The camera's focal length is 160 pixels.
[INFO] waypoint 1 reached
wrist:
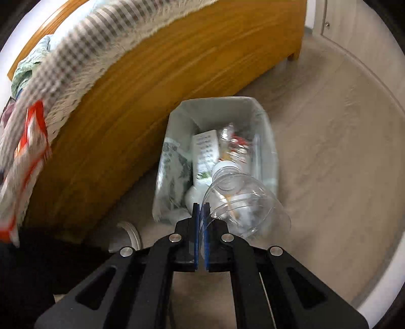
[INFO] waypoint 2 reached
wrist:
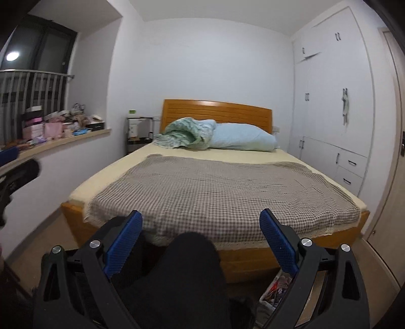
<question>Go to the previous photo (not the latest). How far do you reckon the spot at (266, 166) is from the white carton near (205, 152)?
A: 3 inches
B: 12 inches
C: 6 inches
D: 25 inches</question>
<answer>C</answer>
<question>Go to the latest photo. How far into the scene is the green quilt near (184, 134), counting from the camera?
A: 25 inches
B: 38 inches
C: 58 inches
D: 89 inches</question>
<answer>C</answer>
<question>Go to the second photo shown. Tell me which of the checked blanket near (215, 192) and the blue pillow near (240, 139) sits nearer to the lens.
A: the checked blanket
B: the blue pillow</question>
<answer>A</answer>
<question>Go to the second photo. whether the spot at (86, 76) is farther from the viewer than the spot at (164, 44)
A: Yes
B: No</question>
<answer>B</answer>
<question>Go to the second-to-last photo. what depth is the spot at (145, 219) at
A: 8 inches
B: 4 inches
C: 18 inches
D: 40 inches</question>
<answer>C</answer>
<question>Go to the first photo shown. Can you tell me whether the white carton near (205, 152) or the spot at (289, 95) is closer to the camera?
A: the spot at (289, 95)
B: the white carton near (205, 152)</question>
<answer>B</answer>
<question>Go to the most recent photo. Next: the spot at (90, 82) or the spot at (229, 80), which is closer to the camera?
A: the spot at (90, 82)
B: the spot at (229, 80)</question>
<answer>A</answer>
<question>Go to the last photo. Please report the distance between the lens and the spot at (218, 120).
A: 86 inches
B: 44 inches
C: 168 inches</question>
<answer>A</answer>
